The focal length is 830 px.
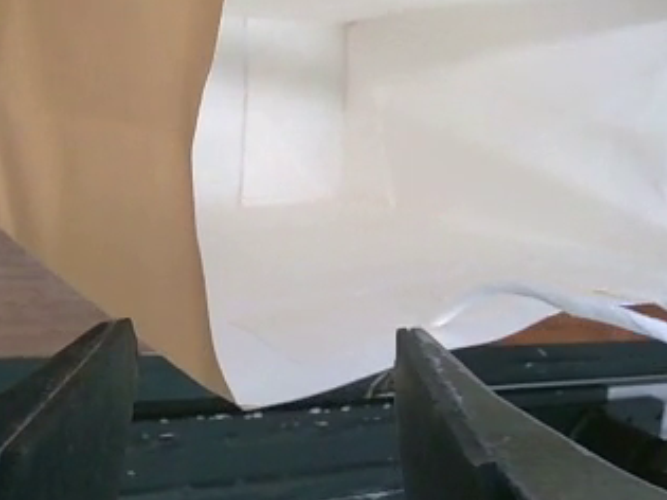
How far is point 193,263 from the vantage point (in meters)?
0.181

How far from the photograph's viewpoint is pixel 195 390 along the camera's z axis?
0.480 m

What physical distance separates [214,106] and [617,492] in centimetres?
39.4

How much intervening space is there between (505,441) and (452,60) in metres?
0.313

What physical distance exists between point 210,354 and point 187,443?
1.054 feet

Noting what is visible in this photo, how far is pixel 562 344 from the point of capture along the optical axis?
2.139 ft

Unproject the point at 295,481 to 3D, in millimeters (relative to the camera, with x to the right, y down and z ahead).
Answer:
(-24, 145, 525)

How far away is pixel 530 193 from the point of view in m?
0.358

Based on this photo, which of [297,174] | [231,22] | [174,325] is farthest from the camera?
[297,174]

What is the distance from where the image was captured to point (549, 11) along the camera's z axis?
330mm

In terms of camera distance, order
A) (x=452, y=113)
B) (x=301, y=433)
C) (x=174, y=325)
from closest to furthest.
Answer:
1. (x=174, y=325)
2. (x=452, y=113)
3. (x=301, y=433)

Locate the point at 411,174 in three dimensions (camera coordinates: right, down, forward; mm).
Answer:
(40, -39, 428)

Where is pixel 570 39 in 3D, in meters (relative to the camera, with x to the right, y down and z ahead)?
(0.094, -0.084, 0.326)

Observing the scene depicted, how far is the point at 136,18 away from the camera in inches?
8.14

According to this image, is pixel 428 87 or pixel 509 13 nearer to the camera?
pixel 509 13

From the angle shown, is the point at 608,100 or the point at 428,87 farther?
the point at 428,87

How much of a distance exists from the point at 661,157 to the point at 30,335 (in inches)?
12.08

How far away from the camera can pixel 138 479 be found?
46.4cm

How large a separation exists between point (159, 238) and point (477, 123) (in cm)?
22.1

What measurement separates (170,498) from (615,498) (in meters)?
0.434

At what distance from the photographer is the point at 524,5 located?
0.337 m

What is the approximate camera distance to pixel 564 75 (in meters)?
0.334
